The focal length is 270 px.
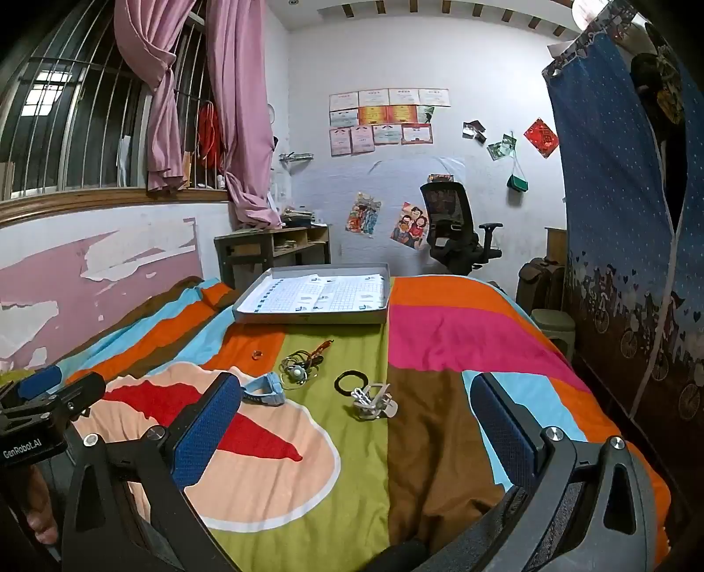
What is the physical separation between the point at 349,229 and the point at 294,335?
207.7 centimetres

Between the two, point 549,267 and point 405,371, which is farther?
point 549,267

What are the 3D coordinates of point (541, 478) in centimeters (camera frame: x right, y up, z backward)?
(4.9, -4.7, -4.5)

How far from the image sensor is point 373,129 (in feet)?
7.12

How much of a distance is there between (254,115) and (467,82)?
199.7cm

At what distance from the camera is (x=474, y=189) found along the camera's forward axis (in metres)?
2.14

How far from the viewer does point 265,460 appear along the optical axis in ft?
0.92

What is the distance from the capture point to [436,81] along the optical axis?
6.199ft

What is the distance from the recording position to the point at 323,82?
209.5 cm

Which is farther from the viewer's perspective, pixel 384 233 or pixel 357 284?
pixel 384 233

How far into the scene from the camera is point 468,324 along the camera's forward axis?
0.53 metres

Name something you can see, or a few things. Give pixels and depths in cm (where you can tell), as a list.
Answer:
- light-blue watch [265,389]: 40.6 cm
- blue patterned curtain [617,212]
- black hair tie [350,381]
- pale pendant [299,369]: 44.6 cm
- small ring [257,353]
- shallow grey box lid [308,317]: 53.8 cm

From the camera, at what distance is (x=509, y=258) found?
7.335 ft

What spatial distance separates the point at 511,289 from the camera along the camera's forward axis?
7.558ft

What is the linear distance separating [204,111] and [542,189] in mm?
2832

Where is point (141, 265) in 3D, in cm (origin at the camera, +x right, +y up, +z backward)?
(-94.7, 13.9, -92.7)

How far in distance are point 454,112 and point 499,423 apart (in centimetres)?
271.9

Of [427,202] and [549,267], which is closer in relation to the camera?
[549,267]
